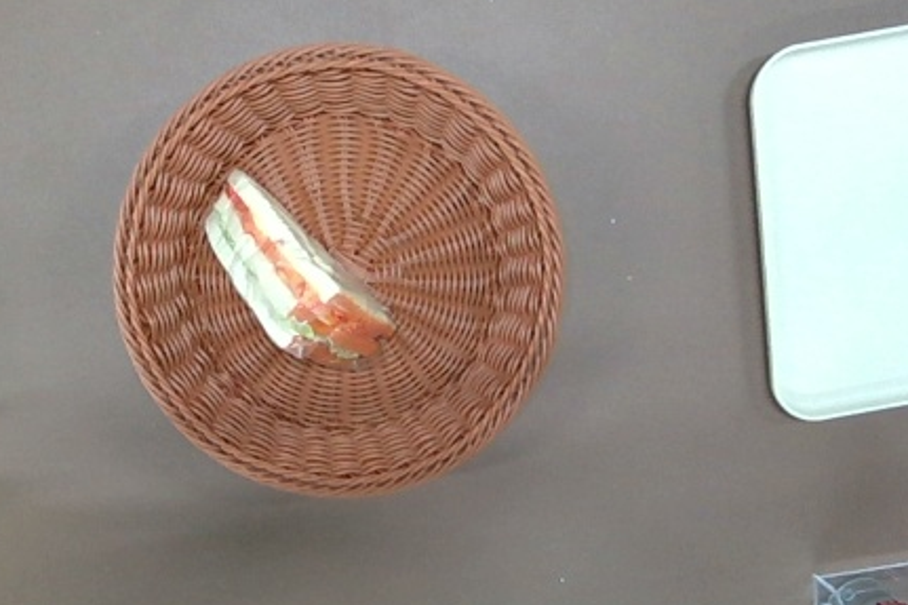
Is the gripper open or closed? I can't tell, because no part of the gripper is visible in the photo.
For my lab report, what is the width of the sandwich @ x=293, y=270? 5.5 centimeters
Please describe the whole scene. A round brown wicker basket sits on a grey-brown surface with a wrapped sandwich inside it. Part of a pale, round-cornered tray is visible on the right. The corner of a clear container shows at the bottom right.
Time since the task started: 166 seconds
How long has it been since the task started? It has been 166 seconds since the task started.
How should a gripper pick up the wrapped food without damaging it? Grip it gently around its sides and lift slowly, since it looks soft and could be squashed.
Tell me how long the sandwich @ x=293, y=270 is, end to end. 13.7 centimeters
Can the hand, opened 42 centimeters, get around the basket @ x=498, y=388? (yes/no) yes
